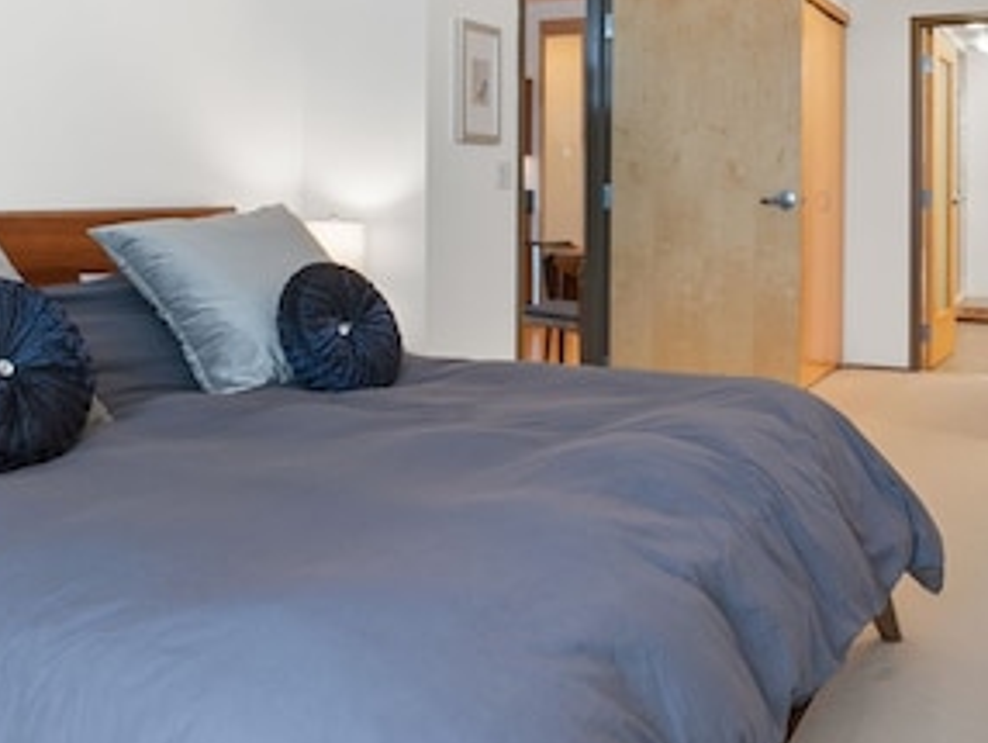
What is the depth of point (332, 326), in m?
2.639
